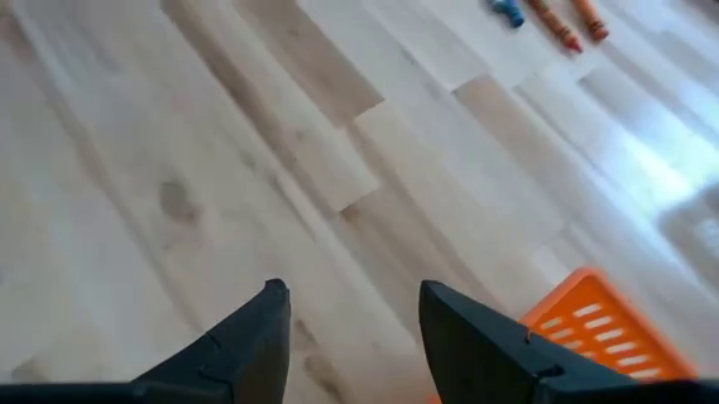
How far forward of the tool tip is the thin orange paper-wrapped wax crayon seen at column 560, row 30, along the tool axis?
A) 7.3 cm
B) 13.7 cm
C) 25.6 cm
C
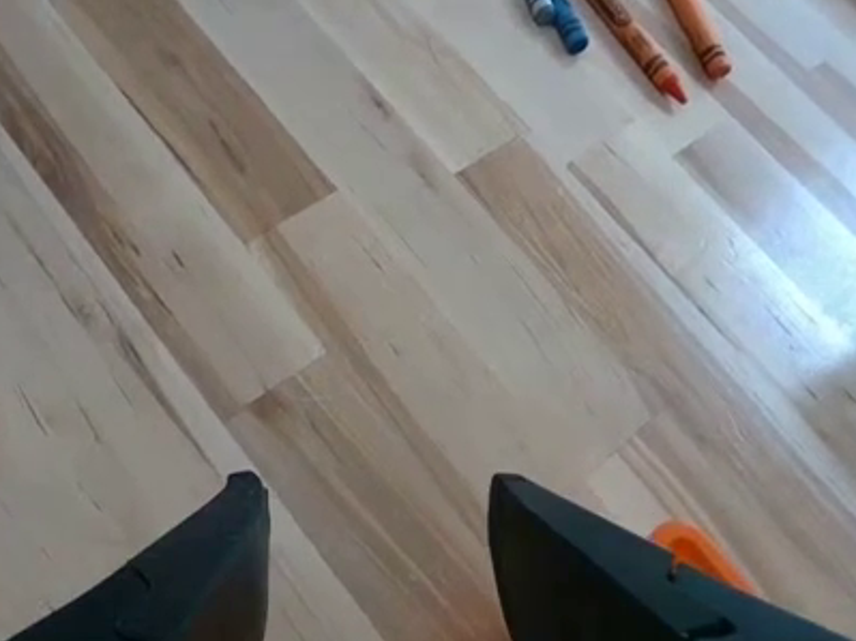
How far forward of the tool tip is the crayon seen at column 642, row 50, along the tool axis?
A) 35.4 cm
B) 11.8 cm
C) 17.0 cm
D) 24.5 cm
D
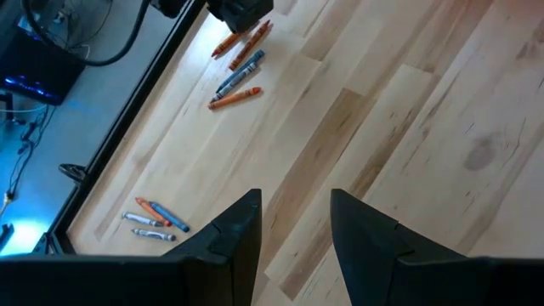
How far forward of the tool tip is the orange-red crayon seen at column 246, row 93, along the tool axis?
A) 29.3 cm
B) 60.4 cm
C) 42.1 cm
A
